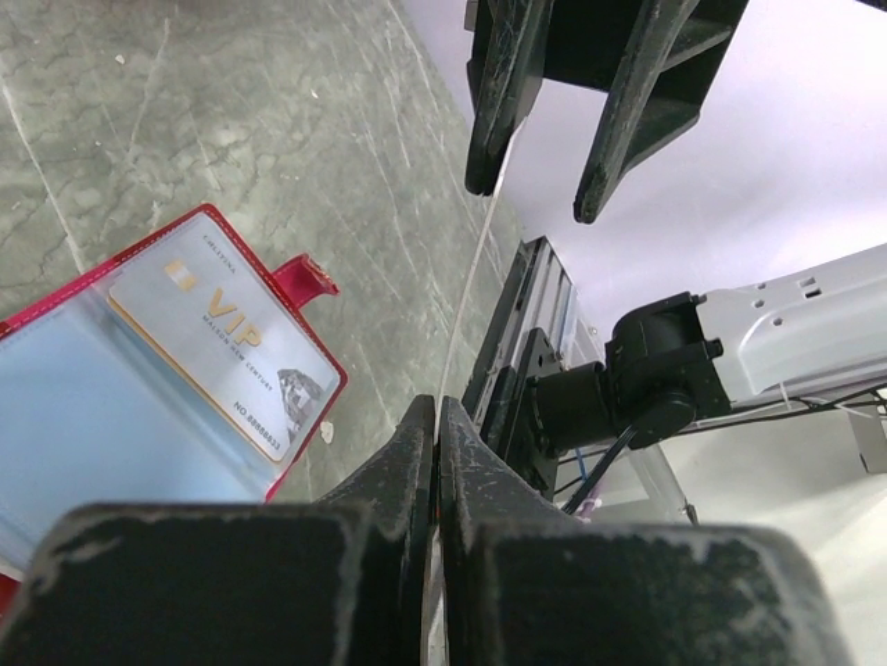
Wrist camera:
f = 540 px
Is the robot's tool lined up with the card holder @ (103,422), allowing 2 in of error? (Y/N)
N.
